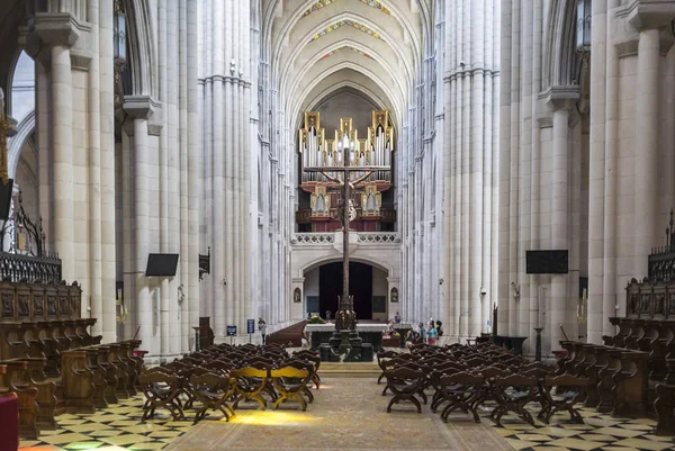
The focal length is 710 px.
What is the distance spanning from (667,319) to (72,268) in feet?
31.5

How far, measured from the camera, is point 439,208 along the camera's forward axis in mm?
31547

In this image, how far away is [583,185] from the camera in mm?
18609

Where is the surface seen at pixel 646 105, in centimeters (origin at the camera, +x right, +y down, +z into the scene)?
(507, -198, 1172)

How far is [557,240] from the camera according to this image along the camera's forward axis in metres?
16.8

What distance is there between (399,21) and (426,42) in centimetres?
565

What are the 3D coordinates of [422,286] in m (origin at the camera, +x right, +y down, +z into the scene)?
(4.67, 3.34, 39.22)

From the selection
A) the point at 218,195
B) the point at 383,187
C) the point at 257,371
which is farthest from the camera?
the point at 383,187

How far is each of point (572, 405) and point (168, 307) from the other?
10.6m

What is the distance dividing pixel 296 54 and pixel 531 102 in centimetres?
2933

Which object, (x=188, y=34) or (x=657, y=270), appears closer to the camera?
(x=657, y=270)

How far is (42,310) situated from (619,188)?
962cm

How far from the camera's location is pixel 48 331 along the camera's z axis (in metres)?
11.0

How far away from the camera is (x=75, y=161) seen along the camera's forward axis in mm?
12852

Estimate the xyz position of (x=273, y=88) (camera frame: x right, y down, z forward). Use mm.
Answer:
(-3663, -7909, 41125)

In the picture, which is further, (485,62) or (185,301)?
(485,62)

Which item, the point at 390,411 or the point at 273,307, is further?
the point at 273,307

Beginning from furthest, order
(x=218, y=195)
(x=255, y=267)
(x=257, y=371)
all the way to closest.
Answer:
(x=255, y=267)
(x=218, y=195)
(x=257, y=371)

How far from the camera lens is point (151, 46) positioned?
57.8 feet

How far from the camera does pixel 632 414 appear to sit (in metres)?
9.77

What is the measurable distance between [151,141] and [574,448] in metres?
13.0

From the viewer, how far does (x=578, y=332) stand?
17672 millimetres

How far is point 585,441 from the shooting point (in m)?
8.27
